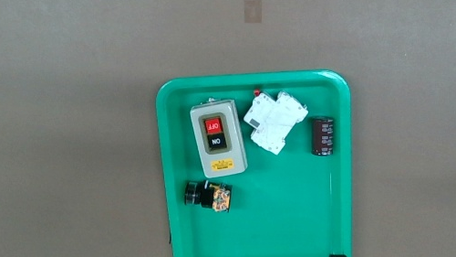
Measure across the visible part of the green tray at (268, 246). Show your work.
Actual size: about 26.1 cm
Edges: (165, 186), (350, 180)
Size in the image = sqrt((350 - 165)^2 + (186 - 180)^2) = 185 px
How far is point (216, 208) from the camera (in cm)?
51.0
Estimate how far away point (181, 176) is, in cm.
51.7
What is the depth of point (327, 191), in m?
0.524
